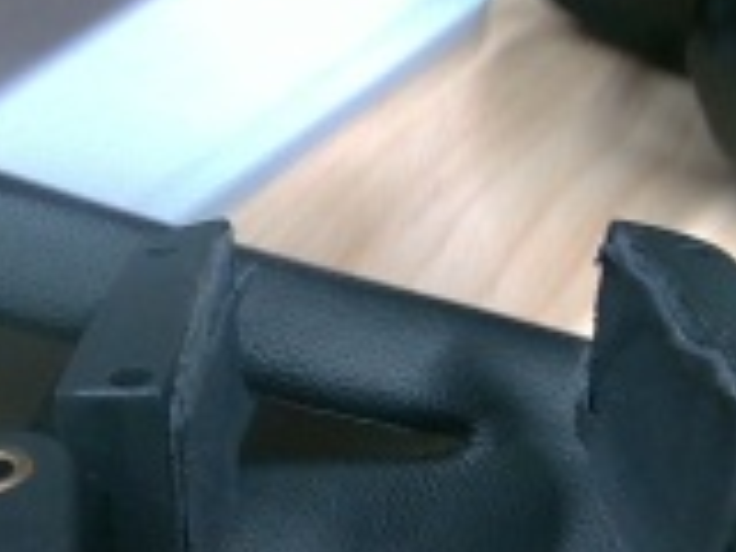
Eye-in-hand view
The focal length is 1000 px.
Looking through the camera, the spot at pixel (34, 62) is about 25.3 cm away.
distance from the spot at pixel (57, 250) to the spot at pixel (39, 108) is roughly 13.0 cm
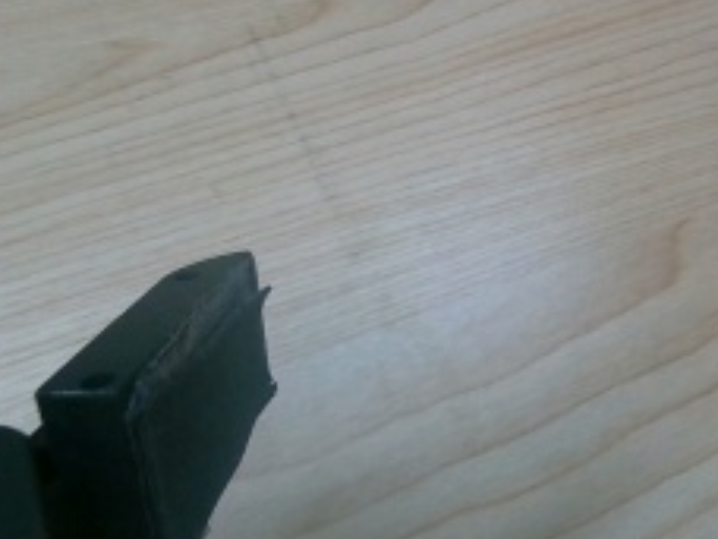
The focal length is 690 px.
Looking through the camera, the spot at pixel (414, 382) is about 12.9 cm away.
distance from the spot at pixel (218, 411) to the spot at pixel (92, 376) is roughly 1.9 cm
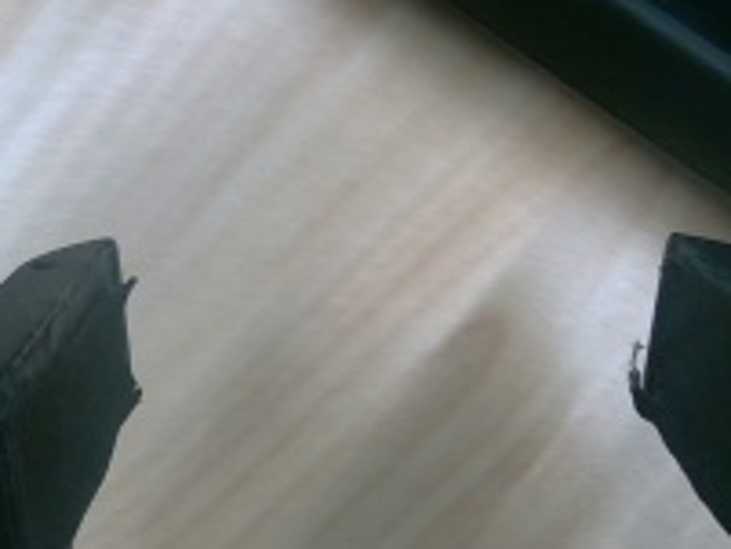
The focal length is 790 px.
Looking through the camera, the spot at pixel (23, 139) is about 12.9 cm away.
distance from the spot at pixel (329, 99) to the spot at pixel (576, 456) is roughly 7.1 cm
